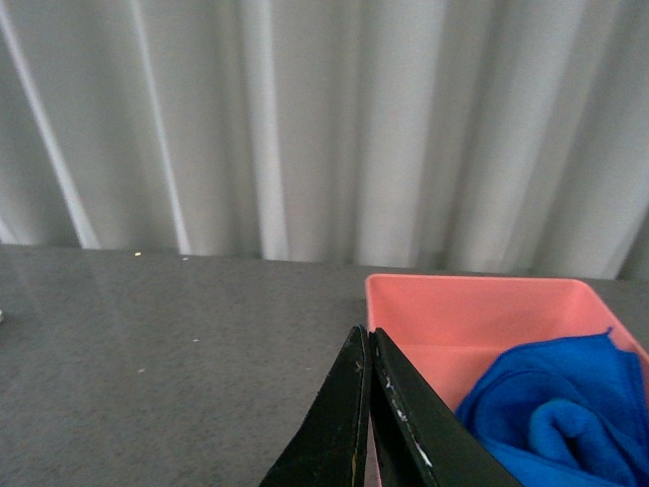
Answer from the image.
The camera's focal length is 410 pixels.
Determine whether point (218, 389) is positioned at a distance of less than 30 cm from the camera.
no

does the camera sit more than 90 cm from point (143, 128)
no

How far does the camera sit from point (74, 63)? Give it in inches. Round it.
Roughly 20 in from the viewpoint.

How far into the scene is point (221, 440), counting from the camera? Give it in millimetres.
I'd estimate 385 mm.

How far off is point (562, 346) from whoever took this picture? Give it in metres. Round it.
Roughly 0.35 m.

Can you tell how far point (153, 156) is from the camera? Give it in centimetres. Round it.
The depth is 60 cm.

